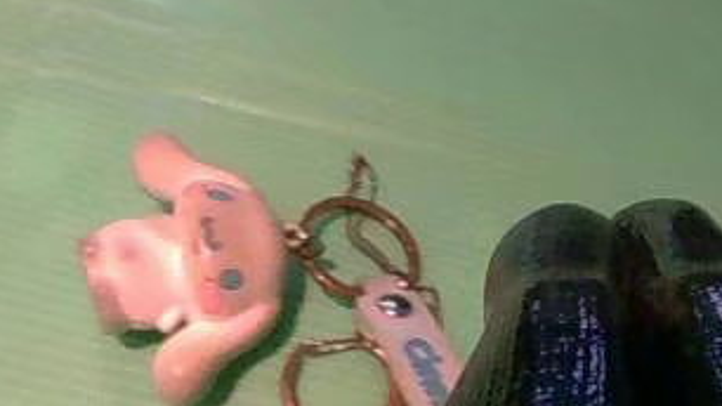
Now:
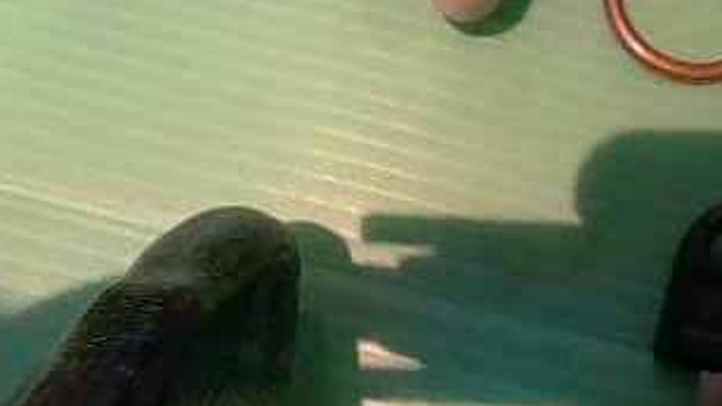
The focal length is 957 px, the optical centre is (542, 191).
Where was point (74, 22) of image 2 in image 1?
out of view
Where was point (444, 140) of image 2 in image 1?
out of view
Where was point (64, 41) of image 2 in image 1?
out of view
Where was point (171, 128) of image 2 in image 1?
out of view
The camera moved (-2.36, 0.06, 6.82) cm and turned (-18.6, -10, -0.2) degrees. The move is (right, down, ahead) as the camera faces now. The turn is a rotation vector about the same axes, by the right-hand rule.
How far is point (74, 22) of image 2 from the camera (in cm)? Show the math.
In image 1: out of view, so can't triangulate
Depth ≈ 11.1 cm
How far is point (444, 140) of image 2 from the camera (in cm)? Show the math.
In image 1: out of view, so can't triangulate
Depth ≈ 11.1 cm
